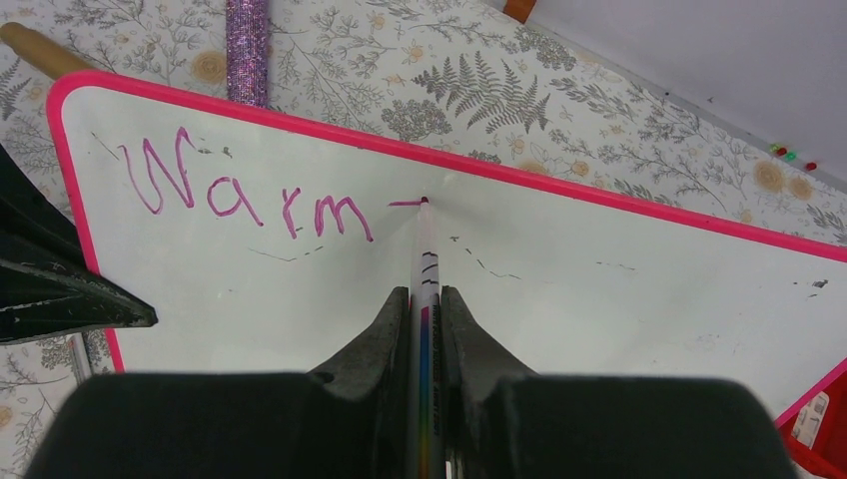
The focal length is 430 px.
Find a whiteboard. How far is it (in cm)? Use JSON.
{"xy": [615, 284], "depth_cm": 21.7}
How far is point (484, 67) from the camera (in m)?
0.49
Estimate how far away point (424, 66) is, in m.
0.48
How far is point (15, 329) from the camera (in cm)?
22.7
